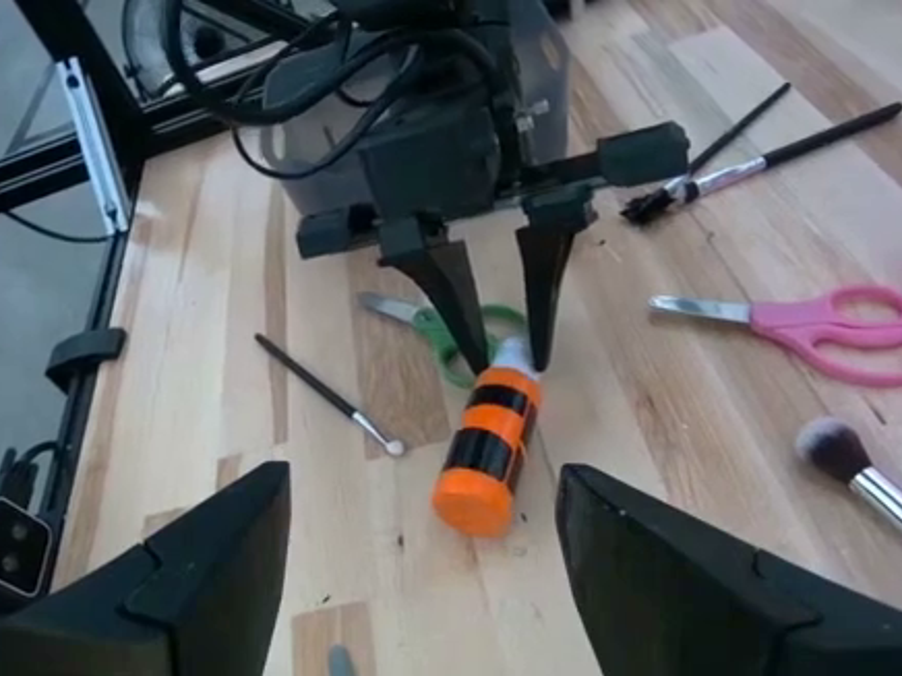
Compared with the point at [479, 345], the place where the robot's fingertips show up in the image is lower.
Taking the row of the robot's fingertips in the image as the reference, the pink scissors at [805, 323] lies above it.
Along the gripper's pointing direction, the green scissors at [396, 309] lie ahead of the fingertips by 305mm.
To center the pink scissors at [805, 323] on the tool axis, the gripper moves 200mm to the right and 32mm down.
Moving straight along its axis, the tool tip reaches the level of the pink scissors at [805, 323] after 211mm.
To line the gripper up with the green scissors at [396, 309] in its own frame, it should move 10mm to the right and 51mm down.
